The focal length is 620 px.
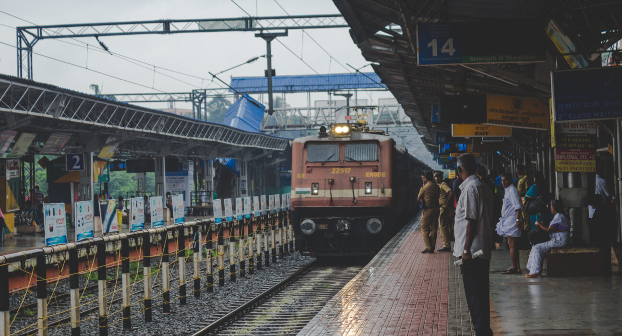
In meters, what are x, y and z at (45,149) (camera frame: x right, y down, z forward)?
(-8.26, -0.57, 19.34)

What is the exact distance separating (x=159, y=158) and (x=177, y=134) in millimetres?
3443

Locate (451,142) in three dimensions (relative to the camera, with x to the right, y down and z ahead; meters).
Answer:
(4.60, -0.83, 20.38)

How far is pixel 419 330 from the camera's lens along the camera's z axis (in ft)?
20.1

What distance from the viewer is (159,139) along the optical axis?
2633 centimetres

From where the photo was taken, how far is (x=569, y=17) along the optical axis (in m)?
8.31

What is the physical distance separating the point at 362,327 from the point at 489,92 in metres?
7.89

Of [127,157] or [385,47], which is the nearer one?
[385,47]

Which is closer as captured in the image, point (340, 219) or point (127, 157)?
point (340, 219)

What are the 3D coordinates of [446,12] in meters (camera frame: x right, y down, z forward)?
(1.89, -2.17, 8.70)

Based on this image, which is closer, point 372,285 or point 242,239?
point 372,285

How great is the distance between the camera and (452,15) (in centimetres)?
880

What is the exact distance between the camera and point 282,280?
40.5ft

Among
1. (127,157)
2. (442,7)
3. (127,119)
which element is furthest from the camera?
(127,157)

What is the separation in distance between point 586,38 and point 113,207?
1249cm

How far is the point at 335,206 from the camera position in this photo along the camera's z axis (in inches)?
559

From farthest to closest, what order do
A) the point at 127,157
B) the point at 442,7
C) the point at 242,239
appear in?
the point at 127,157 > the point at 242,239 > the point at 442,7

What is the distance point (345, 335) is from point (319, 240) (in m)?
8.86

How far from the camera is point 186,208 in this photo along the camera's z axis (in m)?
31.0

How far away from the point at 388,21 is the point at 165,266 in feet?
17.0

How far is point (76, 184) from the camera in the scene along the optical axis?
83.3 ft

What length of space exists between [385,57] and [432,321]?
19.0 ft

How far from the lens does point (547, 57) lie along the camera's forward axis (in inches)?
348
